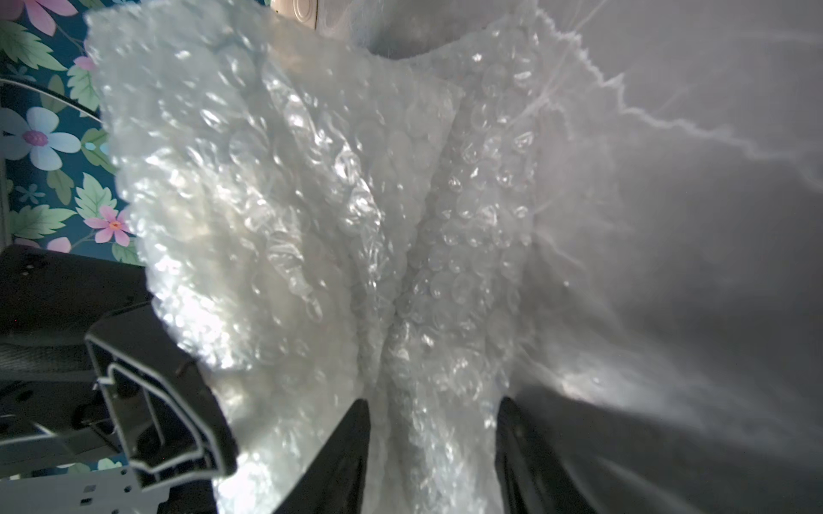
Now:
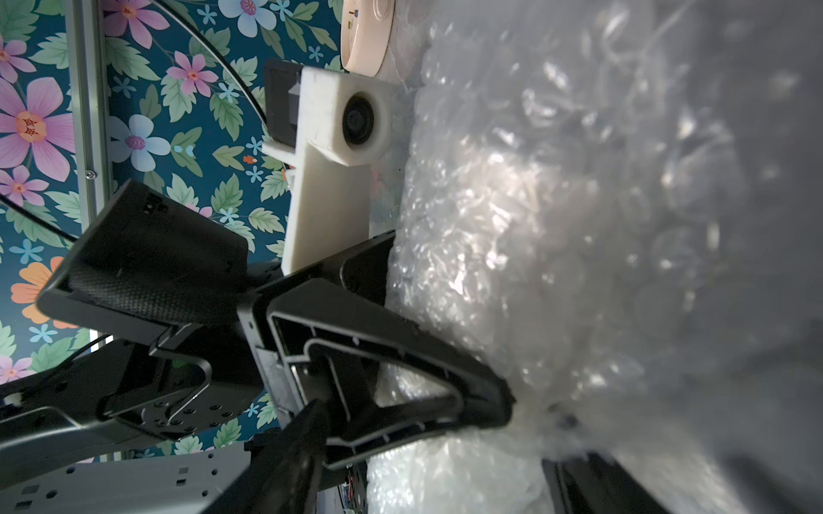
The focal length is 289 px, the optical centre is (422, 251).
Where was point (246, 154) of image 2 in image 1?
hidden
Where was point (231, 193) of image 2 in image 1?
hidden
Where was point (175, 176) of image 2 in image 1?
[87, 176]
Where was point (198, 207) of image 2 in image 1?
[116, 210]
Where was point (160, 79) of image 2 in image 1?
[65, 68]
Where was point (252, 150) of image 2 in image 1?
hidden
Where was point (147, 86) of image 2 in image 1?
[49, 76]
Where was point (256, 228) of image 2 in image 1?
hidden
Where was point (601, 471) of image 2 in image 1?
on the gripper
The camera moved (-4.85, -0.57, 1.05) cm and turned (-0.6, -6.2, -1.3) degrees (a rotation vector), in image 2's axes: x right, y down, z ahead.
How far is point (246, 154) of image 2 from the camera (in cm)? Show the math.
In image 1: hidden, so can't triangulate
Estimated depth ≈ 58.5 cm
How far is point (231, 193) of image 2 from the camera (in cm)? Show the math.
In image 1: hidden, so can't triangulate
Estimated depth ≈ 58.8 cm
